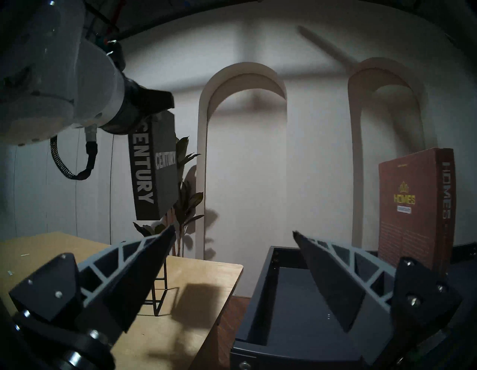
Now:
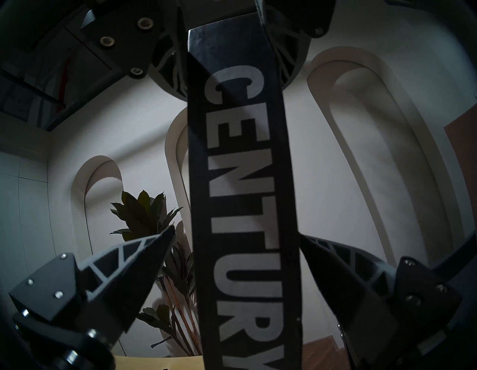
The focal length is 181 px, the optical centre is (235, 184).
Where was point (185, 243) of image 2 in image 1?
[193, 184]
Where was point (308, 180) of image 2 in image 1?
[312, 168]
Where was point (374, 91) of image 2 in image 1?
[407, 113]
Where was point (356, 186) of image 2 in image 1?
[351, 189]
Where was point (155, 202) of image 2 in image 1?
[179, 143]
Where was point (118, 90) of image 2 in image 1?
[173, 30]
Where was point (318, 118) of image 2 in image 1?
[344, 117]
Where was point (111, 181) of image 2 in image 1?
hidden
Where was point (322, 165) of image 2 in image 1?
[329, 160]
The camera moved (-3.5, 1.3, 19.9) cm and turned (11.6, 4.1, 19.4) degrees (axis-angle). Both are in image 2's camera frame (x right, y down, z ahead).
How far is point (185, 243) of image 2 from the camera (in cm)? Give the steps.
In image 1: (193, 184)
Lens distortion: small
With the camera's turn undone = (193, 184) rotated by (-11.6, -4.1, -19.4) degrees = (187, 238)
Disparity in y = 238 - 243 = -5 px, too small to triangulate
Depth by eye ~ 135.4 cm
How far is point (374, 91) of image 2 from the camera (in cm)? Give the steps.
In image 1: (407, 113)
Lens distortion: too large to triangulate
Depth by eye ~ 142.3 cm
